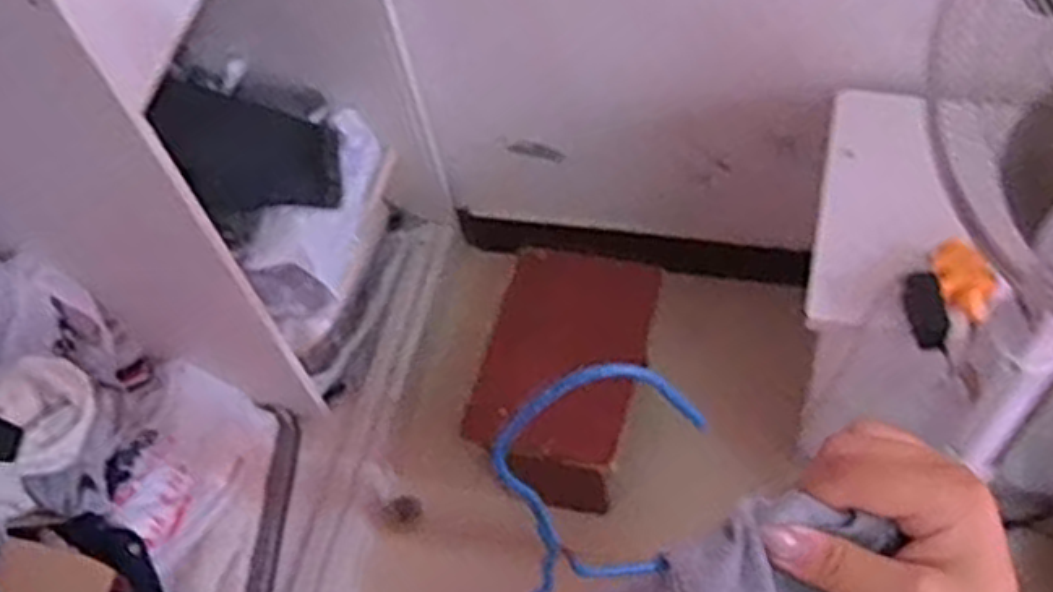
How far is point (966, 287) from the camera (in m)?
1.18
